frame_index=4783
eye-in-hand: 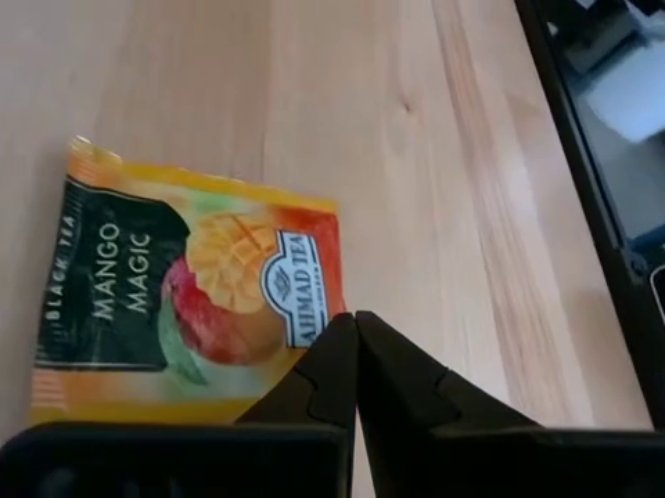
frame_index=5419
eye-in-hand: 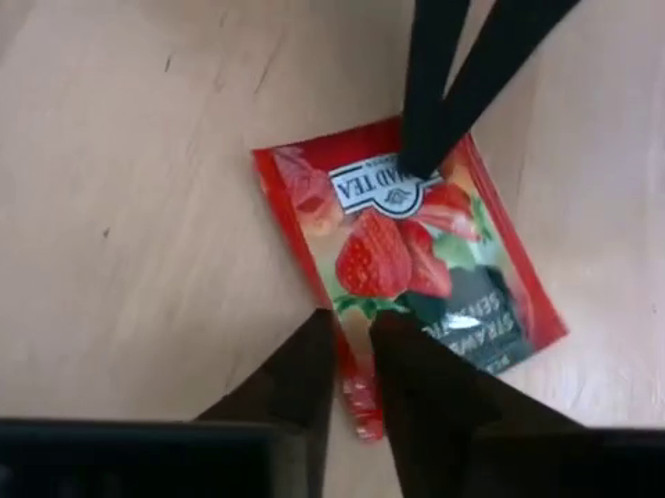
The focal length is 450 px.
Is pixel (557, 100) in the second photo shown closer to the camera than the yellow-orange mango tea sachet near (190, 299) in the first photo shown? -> no
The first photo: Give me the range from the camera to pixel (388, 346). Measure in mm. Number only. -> 83
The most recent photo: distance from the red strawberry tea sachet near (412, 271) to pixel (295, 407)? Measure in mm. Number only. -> 48
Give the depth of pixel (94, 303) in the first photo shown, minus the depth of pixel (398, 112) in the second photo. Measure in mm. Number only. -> -24
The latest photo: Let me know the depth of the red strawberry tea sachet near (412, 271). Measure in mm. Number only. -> 100
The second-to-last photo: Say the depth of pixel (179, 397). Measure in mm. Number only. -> 86
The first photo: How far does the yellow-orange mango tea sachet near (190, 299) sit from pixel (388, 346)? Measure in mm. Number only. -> 43
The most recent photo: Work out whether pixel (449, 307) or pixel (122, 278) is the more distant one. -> pixel (449, 307)
